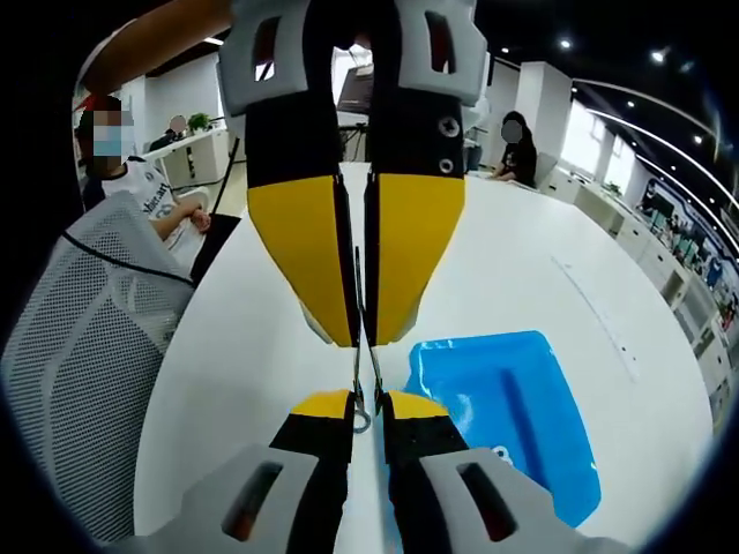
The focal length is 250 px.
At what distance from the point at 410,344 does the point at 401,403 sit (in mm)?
131

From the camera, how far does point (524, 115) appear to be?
9.367 ft

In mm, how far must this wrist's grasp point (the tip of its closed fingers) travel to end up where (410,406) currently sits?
43

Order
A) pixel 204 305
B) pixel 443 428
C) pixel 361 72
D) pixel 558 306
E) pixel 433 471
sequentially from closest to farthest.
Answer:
pixel 433 471 → pixel 443 428 → pixel 204 305 → pixel 558 306 → pixel 361 72

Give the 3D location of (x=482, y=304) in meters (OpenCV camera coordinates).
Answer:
(0.129, 0.026, 0.266)

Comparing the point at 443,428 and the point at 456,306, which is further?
the point at 456,306

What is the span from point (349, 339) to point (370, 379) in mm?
137

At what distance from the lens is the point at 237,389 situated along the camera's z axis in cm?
16.4

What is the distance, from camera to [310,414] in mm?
79

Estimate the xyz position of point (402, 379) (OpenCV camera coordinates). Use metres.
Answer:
(0.025, 0.081, 0.191)

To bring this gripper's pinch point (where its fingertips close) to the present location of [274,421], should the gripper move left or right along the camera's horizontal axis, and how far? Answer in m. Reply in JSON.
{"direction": "left", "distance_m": 0.077}

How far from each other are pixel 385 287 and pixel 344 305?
11 mm

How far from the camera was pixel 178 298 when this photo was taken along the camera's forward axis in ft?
0.71

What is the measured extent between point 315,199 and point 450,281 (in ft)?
0.87

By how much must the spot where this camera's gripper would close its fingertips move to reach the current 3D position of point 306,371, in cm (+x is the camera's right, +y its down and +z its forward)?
(-5.8, 1.2, 6.2)

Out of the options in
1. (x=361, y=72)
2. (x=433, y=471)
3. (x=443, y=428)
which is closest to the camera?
(x=433, y=471)

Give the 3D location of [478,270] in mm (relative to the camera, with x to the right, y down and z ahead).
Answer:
(147, -16, 315)

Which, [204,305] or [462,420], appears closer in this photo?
[462,420]

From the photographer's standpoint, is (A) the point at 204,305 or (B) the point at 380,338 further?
(A) the point at 204,305

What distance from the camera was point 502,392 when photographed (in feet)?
0.58

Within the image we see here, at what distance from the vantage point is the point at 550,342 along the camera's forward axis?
226 mm

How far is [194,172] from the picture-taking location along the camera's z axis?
100.25 inches

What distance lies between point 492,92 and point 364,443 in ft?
16.21

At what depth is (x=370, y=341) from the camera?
0.07 meters

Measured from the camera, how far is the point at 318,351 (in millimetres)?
204

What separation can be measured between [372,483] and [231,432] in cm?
10.9

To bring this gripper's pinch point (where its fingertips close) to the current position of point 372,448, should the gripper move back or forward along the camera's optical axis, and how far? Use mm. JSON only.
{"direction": "forward", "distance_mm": 19}
